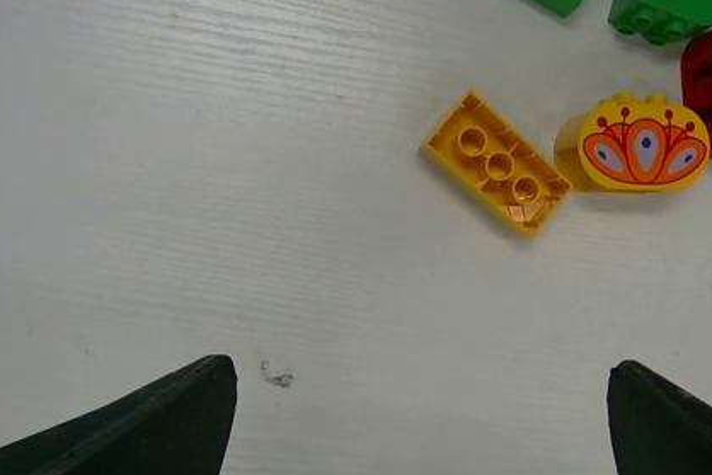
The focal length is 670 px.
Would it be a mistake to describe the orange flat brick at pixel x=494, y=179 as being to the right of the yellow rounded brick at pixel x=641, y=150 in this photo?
Yes
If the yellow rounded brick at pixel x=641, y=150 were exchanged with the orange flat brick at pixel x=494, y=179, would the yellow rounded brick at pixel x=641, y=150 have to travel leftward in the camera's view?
Yes
